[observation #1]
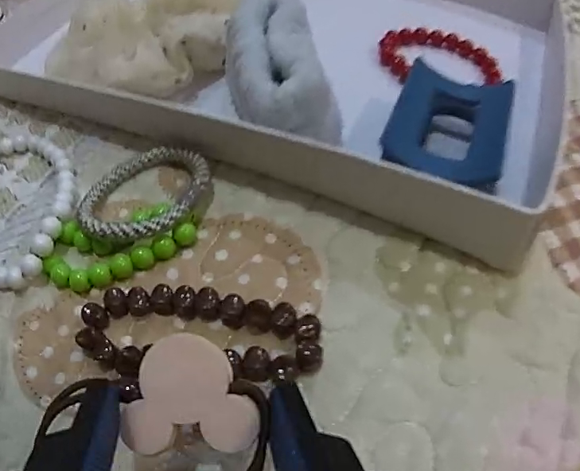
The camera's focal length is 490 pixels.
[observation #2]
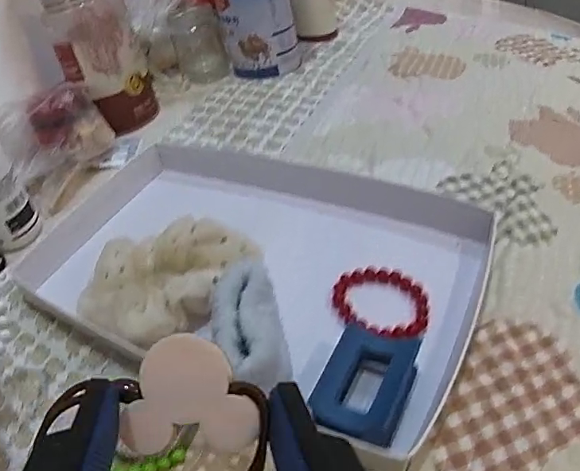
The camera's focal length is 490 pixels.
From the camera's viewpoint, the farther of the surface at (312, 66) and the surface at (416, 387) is the surface at (312, 66).
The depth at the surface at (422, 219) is 384 millimetres.
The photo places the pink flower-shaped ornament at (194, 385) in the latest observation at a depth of 121 millimetres.
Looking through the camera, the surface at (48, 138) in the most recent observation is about 500 millimetres away.
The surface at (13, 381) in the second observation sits 312 millimetres from the camera.
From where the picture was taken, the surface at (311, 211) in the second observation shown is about 418 millimetres away.
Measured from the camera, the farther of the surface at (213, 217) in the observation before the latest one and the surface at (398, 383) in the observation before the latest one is the surface at (213, 217) in the observation before the latest one.
